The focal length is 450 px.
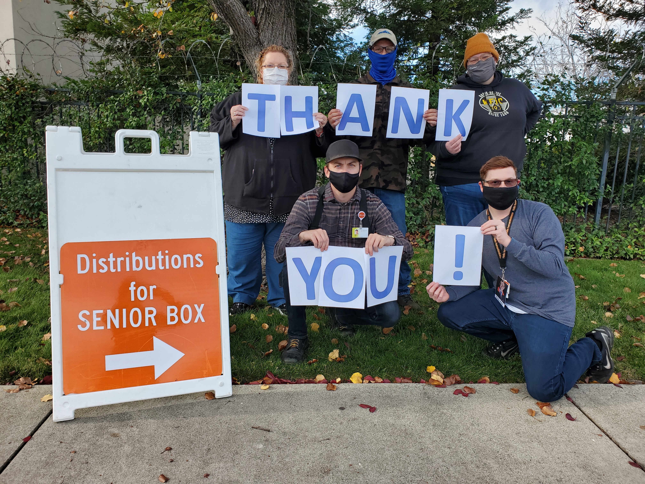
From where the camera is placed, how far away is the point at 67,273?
2428 millimetres

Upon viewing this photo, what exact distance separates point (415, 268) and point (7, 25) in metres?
11.2

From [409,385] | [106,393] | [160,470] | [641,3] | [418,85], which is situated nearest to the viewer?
[160,470]

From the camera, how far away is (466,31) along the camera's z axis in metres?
11.8

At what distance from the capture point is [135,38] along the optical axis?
9.58 metres

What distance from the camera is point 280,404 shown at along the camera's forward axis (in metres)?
2.67

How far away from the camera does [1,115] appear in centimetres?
741

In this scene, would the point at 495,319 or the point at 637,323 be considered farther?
the point at 637,323

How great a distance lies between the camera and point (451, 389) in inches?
115

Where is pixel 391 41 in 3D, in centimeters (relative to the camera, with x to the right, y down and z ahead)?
(59, -171, 384)

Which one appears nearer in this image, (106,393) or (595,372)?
(106,393)

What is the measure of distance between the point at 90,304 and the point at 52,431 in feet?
2.19

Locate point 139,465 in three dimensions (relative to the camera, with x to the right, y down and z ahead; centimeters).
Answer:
(-86, 105, 211)

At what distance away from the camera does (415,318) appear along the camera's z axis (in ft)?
13.5

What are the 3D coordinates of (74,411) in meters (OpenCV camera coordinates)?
(-1.40, 0.96, 2.54)

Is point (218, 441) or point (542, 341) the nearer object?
point (218, 441)

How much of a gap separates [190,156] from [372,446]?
1.88 meters

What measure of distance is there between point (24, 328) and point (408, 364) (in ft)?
10.3

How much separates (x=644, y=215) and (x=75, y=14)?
36.2 feet

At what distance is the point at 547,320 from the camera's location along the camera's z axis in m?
2.88

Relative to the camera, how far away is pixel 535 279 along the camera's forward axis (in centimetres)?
297

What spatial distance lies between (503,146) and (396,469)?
9.09ft

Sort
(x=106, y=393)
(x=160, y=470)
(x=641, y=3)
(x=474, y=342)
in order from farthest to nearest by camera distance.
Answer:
1. (x=641, y=3)
2. (x=474, y=342)
3. (x=106, y=393)
4. (x=160, y=470)
